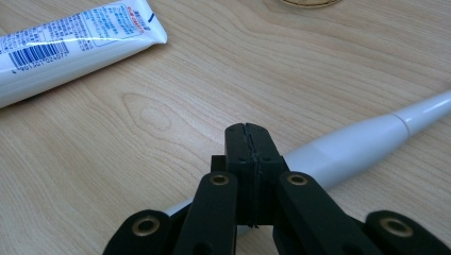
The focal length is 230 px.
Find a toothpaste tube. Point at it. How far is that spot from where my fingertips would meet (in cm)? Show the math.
Where the fingertips would meet: at (243, 140), depth ≈ 11.2 cm
Toothpaste tube: at (55, 51), depth ≈ 14.9 cm
Forward = object depth − fingertip depth = 14.9 − 11.2 = 3.7 cm
Right of the fingertips ≈ -11.8 cm
Down from the fingertips ≈ -5.6 cm
Straight-line distance = √(forward² + right² + down²) = √(3.7² + (-11.8)² + (-5.6)²) = 13.6 cm
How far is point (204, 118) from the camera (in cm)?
14.6
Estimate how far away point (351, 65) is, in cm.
15.0
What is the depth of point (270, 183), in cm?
7.6
